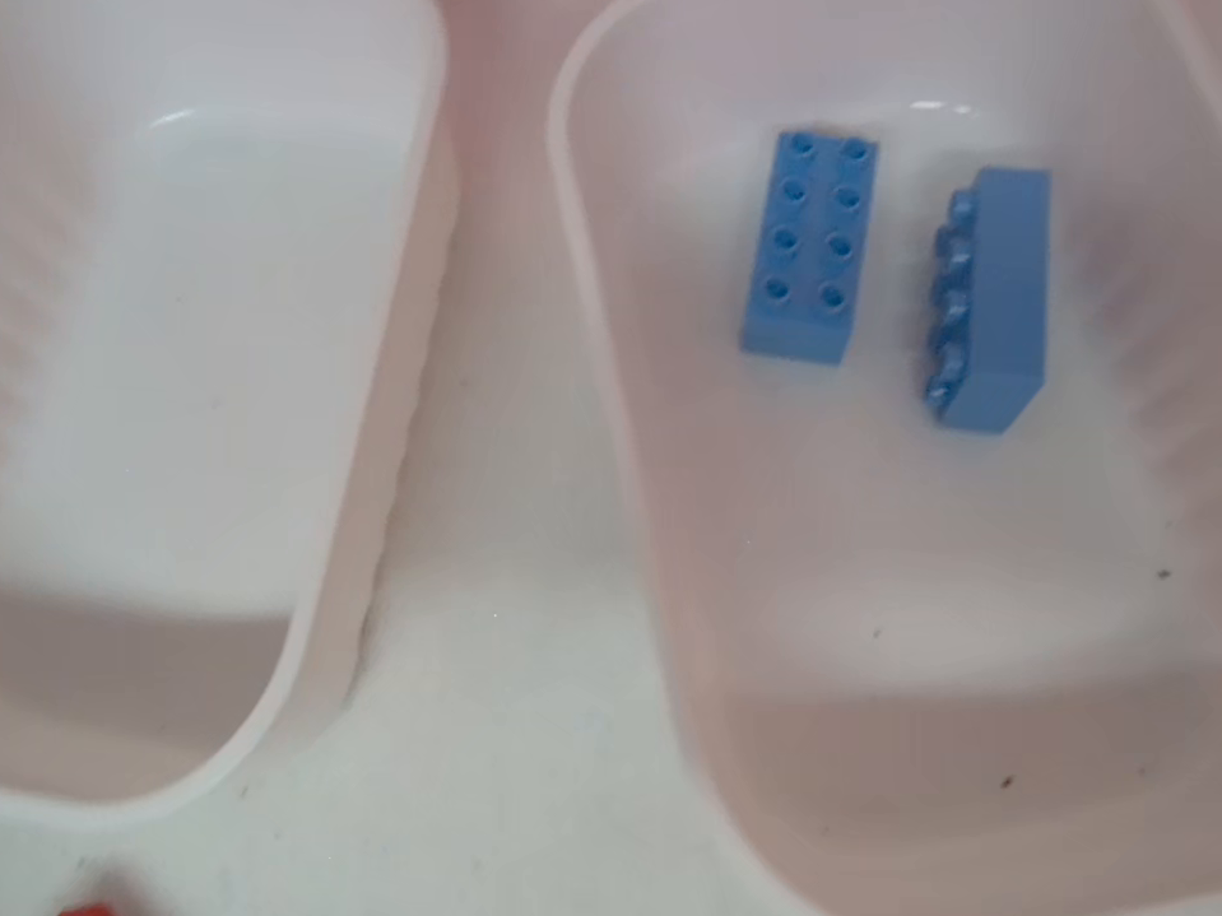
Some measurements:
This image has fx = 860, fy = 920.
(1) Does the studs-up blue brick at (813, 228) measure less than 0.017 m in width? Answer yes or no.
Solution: No.
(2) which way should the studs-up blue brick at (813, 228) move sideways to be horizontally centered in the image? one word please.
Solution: Left.
